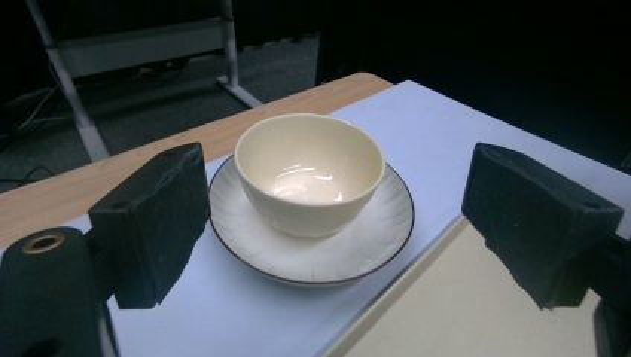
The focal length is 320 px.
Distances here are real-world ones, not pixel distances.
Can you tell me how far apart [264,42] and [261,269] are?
2323 millimetres

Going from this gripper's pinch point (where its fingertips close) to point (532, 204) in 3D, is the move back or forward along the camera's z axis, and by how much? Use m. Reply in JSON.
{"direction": "back", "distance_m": 0.032}

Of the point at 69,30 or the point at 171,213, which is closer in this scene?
the point at 171,213

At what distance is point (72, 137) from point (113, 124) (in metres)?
0.177

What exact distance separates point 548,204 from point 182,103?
1.830m

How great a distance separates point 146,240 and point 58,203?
33.5 centimetres

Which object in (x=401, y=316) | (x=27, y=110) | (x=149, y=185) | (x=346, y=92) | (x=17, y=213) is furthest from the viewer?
(x=27, y=110)

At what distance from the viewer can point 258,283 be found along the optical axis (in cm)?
25.2

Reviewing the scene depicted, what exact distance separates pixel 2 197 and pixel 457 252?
0.442 metres

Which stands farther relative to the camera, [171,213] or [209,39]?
[209,39]

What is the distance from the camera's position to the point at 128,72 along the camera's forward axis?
1833mm

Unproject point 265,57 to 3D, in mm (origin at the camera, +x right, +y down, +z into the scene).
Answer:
(-341, -829, 2198)

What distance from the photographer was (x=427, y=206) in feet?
1.089

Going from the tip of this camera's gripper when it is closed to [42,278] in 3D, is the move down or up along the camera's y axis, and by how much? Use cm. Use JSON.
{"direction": "down", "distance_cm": 2.1}

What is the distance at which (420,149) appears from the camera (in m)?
0.407

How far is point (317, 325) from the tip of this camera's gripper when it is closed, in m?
0.165

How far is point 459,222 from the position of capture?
0.970 ft

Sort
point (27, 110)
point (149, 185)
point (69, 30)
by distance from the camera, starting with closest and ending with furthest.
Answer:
1. point (149, 185)
2. point (69, 30)
3. point (27, 110)

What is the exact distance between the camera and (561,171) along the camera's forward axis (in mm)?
390

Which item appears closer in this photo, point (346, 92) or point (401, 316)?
point (401, 316)

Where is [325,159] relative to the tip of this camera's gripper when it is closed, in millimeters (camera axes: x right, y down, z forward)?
(5, -14, 209)

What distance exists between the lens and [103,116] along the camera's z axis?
154.6 cm

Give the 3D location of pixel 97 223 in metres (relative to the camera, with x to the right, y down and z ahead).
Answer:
(-0.043, 0.009, 0.063)

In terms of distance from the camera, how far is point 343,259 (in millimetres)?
265

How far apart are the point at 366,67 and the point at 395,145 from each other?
34.48 inches

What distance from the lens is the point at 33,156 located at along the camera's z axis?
1.327 meters

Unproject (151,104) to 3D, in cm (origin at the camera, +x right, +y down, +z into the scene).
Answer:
(-84.8, -38.1, 165.7)
